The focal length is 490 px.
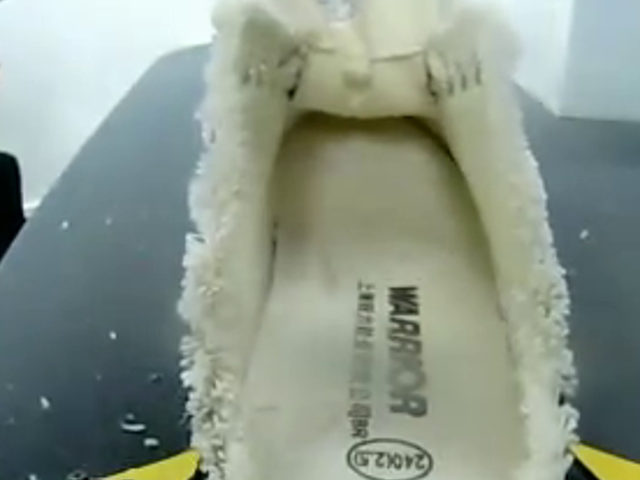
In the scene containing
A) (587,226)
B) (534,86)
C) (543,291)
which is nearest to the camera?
(543,291)

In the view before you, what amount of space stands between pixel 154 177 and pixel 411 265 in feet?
0.64

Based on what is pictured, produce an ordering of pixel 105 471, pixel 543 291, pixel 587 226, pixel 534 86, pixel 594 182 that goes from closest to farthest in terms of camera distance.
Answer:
pixel 543 291 → pixel 105 471 → pixel 587 226 → pixel 594 182 → pixel 534 86

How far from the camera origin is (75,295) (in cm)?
18.9

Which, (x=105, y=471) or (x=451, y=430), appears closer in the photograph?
(x=451, y=430)

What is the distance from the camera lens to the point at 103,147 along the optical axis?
0.34 metres

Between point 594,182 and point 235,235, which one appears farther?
point 594,182

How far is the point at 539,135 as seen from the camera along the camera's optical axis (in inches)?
12.06

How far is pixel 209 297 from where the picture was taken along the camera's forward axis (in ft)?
0.30

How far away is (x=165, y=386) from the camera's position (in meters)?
0.15

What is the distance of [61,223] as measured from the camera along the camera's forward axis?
0.24 m

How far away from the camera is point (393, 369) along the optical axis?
0.12 m

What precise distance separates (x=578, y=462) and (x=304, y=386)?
0.212 ft

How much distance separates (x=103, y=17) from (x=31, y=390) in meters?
1.56

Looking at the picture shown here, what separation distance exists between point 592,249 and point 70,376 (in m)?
0.22

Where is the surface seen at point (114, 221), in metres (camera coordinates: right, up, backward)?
(-0.107, 0.011, -0.239)

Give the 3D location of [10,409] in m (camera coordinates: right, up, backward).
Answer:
(-0.111, -0.055, -0.139)

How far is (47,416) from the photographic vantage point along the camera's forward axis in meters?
0.14

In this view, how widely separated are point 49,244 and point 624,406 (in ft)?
0.86

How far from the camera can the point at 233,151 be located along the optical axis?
0.336 feet

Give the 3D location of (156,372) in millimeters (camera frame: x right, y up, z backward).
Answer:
(-55, -42, -151)

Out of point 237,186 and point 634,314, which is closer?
point 237,186
